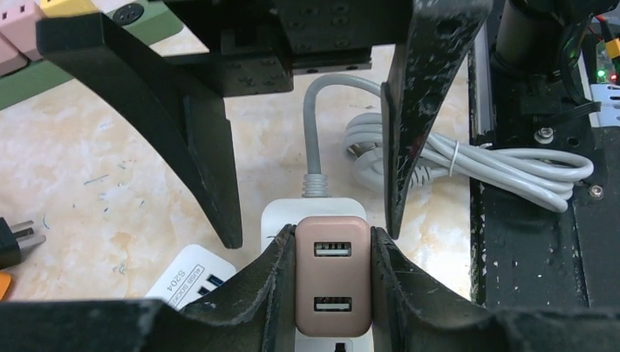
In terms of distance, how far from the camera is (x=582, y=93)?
0.932ft

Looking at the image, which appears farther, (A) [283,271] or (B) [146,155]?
(B) [146,155]

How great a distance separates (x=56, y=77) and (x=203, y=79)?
0.363m

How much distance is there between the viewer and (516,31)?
276 mm

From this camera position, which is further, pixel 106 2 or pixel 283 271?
pixel 106 2

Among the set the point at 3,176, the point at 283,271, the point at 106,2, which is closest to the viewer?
the point at 283,271

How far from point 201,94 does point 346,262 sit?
0.100 m

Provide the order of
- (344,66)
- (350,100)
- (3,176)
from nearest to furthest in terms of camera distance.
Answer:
(344,66), (350,100), (3,176)

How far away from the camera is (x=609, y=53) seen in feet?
1.005

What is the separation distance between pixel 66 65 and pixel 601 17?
0.404 meters

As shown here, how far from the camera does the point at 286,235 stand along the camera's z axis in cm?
13.2

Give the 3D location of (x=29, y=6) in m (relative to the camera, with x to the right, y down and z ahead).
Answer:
(-0.276, -0.166, 0.392)

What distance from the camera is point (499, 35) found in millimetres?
302

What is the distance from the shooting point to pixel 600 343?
0.029 m

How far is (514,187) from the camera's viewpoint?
0.798 ft

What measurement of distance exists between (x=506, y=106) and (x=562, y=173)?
0.252 ft

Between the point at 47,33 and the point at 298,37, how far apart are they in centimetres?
7.4

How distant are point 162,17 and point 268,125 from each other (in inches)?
7.84

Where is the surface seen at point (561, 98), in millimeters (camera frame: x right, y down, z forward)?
(198, -61, 284)

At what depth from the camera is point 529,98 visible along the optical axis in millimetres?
284

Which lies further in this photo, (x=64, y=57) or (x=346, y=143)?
(x=346, y=143)

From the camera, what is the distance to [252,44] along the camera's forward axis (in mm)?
156

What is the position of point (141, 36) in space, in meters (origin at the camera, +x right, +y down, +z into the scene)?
(-0.189, -0.157, 0.440)
